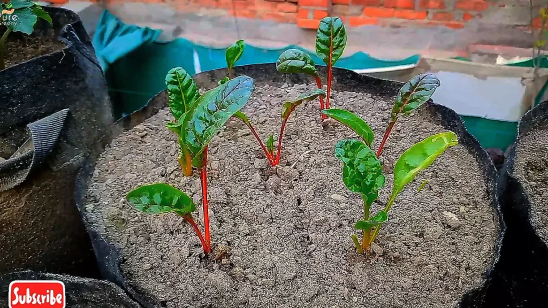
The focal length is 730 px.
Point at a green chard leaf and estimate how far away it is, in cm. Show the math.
Location: (213, 115)
Edges: (186, 148), (244, 75)
Apparent size = √((244 − 186)² + (148 − 75)²) = 93 px
True size ≈ 6.6 cm
Depth = focal length × true size / apparent size = 730 × 6.6 / 93 = 51.8 cm
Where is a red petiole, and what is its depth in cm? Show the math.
Location: (205, 202)
Edges: (205, 147), (206, 254)
Apparent size = √((206 − 205)² + (254 − 147)²) = 107 px
True size ≈ 8.4 cm
Depth = focal length × true size / apparent size = 730 × 8.4 / 107 = 57.3 cm
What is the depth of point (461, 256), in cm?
57.2
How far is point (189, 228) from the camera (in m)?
0.61
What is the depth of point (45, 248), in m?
0.70
